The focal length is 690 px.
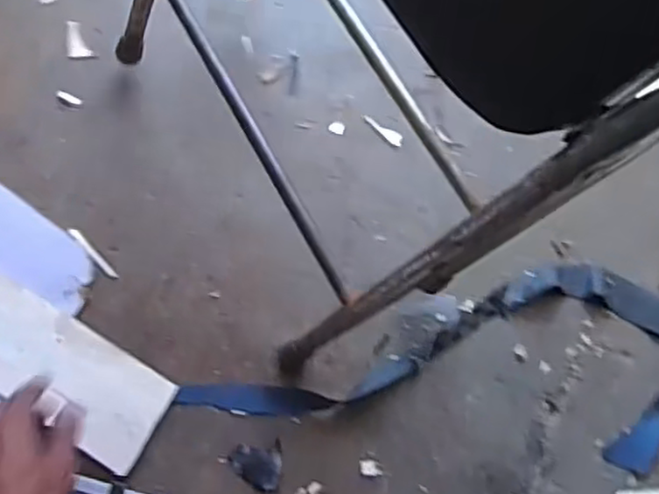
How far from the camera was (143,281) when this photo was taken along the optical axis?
74.7 centimetres

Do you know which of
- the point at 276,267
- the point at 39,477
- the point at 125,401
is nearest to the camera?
the point at 39,477

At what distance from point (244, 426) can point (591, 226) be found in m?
0.454

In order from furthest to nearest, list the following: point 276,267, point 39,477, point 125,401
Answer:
point 276,267, point 125,401, point 39,477

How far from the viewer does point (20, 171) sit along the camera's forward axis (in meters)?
0.755

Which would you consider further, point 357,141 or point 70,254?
point 357,141

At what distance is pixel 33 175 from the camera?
29.82 inches

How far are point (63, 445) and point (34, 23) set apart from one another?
1.832 feet

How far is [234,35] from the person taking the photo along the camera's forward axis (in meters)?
0.839

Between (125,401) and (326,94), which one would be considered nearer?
(125,401)

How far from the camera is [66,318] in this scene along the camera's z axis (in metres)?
0.714

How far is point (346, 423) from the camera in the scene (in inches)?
28.97

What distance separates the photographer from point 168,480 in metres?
0.695

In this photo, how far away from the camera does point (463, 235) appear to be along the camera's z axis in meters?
0.473

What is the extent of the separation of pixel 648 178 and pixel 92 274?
0.635 meters

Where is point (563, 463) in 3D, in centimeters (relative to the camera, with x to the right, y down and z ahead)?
(23.0, 21.7, 75.4)

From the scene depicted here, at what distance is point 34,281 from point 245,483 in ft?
1.011

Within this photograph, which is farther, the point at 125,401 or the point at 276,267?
the point at 276,267

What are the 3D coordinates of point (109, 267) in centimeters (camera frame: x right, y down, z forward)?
(-24.5, 2.3, 74.3)

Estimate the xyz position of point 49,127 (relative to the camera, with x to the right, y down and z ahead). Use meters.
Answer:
(-0.334, -0.143, 0.777)

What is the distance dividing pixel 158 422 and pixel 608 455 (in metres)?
0.456

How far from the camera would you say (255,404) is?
2.388 ft

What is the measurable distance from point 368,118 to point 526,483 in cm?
42.8
